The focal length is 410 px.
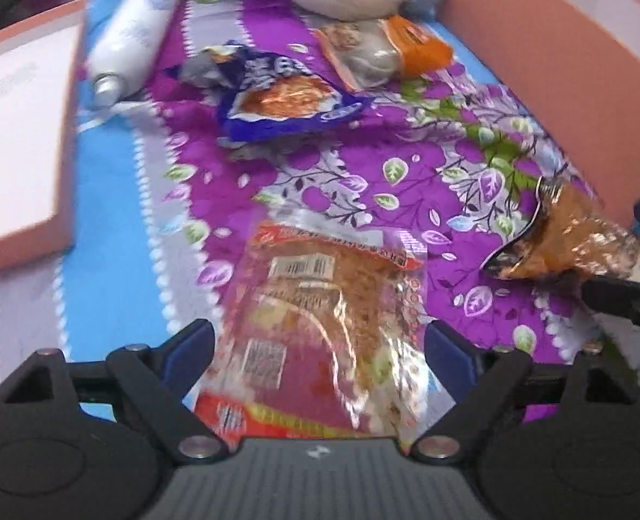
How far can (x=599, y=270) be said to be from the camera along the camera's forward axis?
7.39 inches

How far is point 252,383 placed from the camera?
0.549 feet

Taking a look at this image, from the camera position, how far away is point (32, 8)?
372 mm

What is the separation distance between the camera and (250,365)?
17.4cm

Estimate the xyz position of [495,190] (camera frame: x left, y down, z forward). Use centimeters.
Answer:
(-12.2, -4.7, 26.1)

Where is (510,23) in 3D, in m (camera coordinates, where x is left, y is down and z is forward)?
(-0.181, -0.219, 0.303)

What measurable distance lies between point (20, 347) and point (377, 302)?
209 mm

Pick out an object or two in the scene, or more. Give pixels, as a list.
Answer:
- red-edged clear snack packet (327, 326)

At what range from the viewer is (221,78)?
0.909 ft

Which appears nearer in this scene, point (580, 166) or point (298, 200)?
point (298, 200)

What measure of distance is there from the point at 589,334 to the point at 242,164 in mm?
256

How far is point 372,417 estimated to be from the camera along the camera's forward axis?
0.597 feet

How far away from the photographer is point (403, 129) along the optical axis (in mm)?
279

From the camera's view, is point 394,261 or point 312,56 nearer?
point 394,261

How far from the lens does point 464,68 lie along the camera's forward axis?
361 mm

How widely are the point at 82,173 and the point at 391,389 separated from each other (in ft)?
0.834

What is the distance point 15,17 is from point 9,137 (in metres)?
0.285

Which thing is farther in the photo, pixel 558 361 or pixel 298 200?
pixel 298 200
